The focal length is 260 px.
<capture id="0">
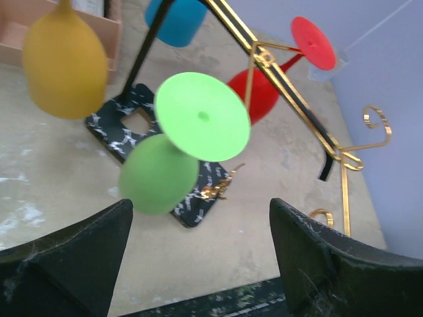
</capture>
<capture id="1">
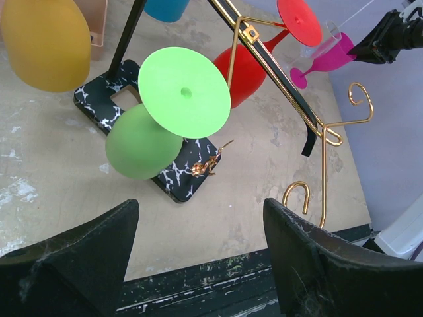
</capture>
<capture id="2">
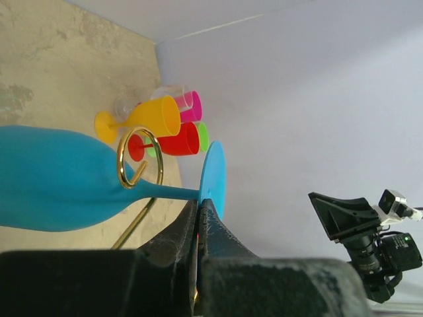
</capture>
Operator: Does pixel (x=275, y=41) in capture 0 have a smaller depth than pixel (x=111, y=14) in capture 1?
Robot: no
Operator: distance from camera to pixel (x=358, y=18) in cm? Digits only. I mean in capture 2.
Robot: 73.0
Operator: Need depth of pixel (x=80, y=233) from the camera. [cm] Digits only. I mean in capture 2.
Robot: 47.8
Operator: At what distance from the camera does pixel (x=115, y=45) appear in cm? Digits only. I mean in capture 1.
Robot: 49.6
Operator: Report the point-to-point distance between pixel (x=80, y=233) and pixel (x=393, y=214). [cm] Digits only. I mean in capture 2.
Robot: 60.2
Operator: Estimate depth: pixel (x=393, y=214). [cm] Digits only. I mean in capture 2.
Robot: 49.7
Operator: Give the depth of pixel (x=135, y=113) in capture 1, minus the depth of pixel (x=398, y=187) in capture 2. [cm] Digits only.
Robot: -52.9
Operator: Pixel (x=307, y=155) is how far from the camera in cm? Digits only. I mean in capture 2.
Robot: 84.7
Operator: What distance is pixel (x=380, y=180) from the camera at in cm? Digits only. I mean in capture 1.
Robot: 80.8
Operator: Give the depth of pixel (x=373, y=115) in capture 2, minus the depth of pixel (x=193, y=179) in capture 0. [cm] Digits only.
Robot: 48.5
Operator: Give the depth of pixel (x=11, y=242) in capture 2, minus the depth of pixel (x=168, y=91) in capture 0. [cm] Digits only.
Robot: 17.9
